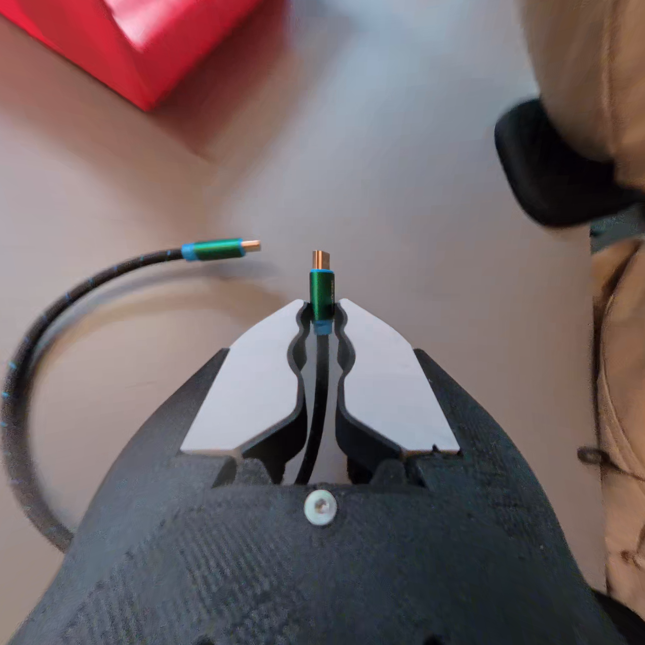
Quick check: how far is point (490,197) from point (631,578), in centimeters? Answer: around 33.7 centimeters
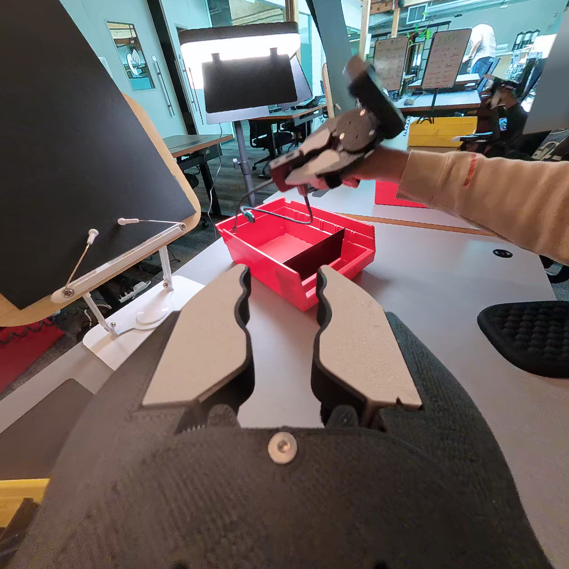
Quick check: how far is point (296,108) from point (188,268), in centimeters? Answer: around 348.0 centimeters
